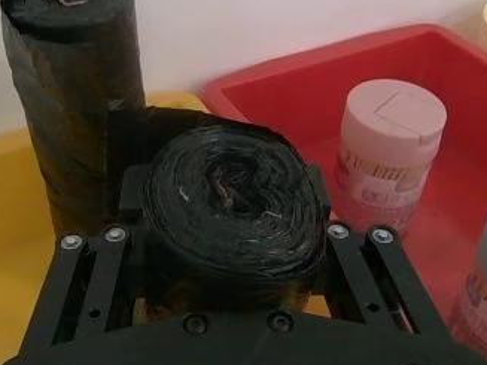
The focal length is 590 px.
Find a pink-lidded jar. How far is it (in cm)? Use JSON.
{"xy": [393, 119], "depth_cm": 29.8}
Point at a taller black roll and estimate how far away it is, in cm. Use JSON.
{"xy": [69, 30], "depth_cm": 19.2}
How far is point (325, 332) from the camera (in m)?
0.11
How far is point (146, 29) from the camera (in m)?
0.30
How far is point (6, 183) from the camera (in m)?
0.30
